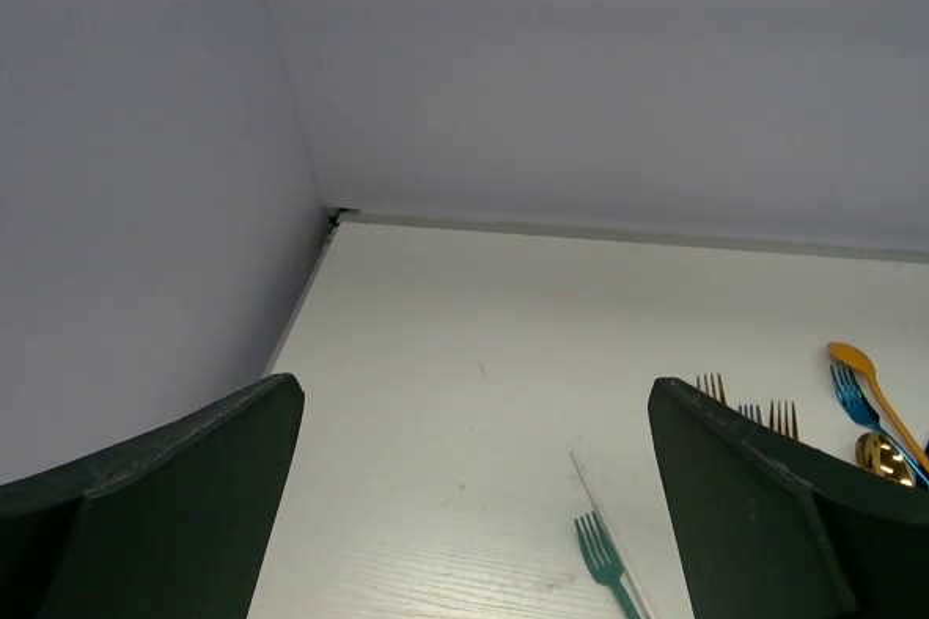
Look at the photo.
the teal fork seen at (602,560) forward offset from the gripper tips along the tool axis: 6.4 cm
fingertip approach distance the gold spoon seen at (877,457): 13.3 cm
sideways alignment to the gold spoon seen at (877,457): right: 29.6 cm
the teal fork seen at (602,560) lateral side relative to the gripper: right
